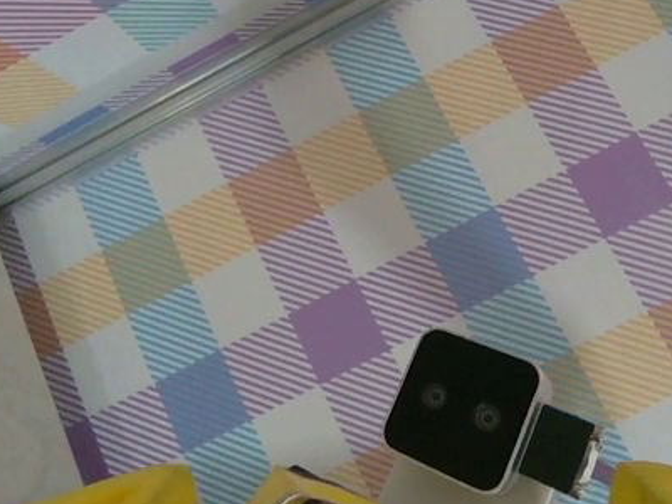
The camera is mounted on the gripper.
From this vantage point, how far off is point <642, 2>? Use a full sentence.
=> The distance from the camera to point <642, 2> is 72.5 cm.
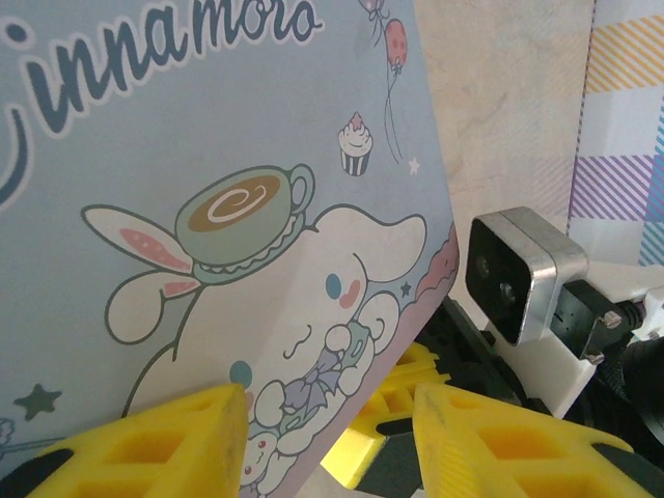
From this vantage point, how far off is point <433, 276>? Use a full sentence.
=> The distance from the camera to point <433, 276> is 14.8 cm.
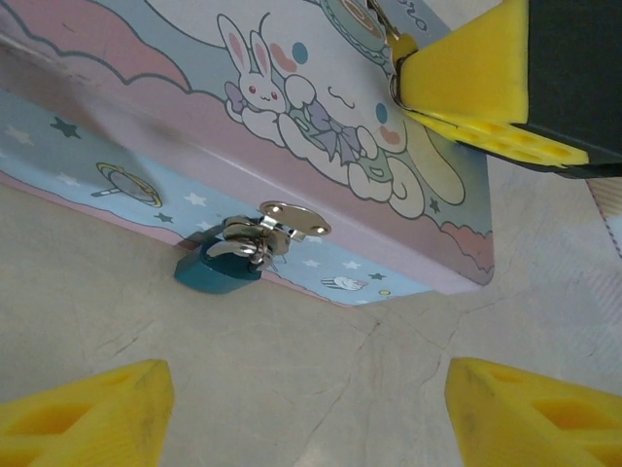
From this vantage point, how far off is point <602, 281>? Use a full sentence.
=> The distance from the camera to point <602, 281> is 44.3 cm.
